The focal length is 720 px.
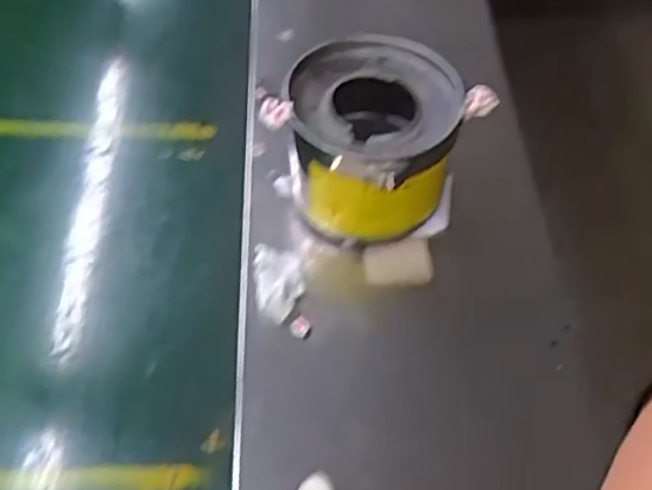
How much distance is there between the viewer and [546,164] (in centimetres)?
186.2

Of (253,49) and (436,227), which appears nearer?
(436,227)

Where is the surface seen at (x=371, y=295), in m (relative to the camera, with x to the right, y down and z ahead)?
(0.038, 0.042, 0.598)

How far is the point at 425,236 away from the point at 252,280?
0.155 meters

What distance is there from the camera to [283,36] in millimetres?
772

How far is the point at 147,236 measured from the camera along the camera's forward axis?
678mm

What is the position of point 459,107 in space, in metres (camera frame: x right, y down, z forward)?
(0.104, -0.107, 0.555)

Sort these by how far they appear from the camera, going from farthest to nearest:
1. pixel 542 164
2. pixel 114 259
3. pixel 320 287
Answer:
1. pixel 542 164
2. pixel 114 259
3. pixel 320 287

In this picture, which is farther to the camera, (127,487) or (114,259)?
(114,259)

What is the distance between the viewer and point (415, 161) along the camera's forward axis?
0.526 meters

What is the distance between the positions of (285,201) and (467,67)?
4.018 ft

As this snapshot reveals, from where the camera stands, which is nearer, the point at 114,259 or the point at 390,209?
the point at 390,209

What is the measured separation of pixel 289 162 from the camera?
64.6cm

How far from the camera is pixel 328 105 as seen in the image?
568mm

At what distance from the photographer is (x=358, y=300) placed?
1.963ft

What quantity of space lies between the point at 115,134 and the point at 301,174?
19.9 centimetres

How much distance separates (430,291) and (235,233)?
0.196 m

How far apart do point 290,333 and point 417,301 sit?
0.113 meters

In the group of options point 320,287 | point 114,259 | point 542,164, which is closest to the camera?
point 320,287

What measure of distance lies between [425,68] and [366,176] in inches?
5.12

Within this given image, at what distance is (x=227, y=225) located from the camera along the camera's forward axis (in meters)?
0.686

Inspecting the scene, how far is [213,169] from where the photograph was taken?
70.2 centimetres

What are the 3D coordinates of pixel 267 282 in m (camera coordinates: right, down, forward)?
(-0.046, 0.030, 0.583)
